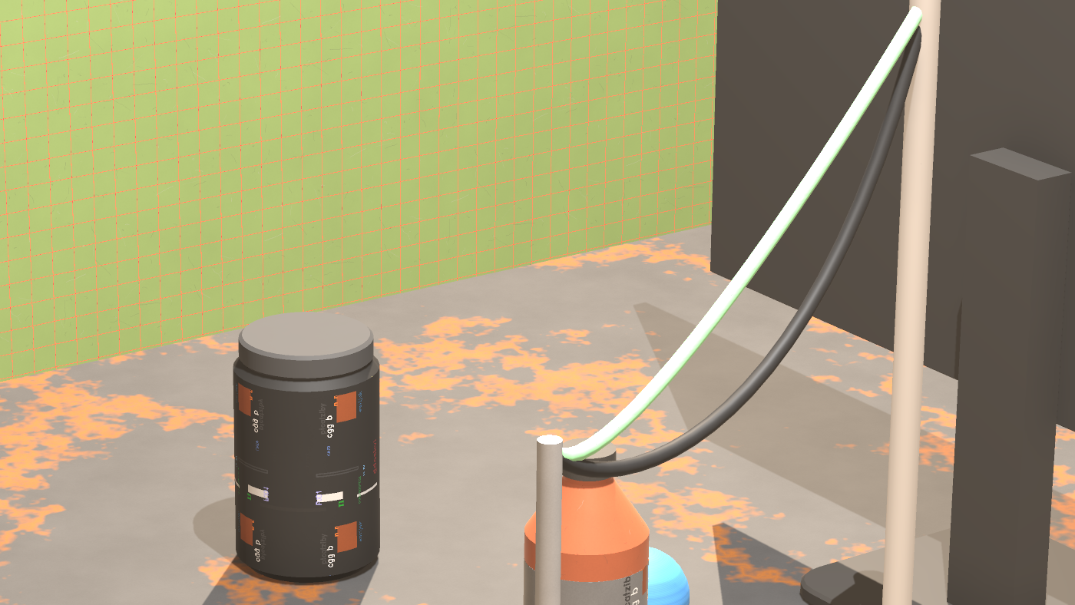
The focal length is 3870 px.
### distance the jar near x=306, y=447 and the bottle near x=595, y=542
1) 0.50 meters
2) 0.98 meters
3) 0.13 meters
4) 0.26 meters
4) 0.26 meters

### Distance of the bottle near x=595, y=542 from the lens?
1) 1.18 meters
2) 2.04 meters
2) 2.04 meters

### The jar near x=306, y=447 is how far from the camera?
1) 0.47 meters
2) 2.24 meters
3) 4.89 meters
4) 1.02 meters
2) 2.24 meters

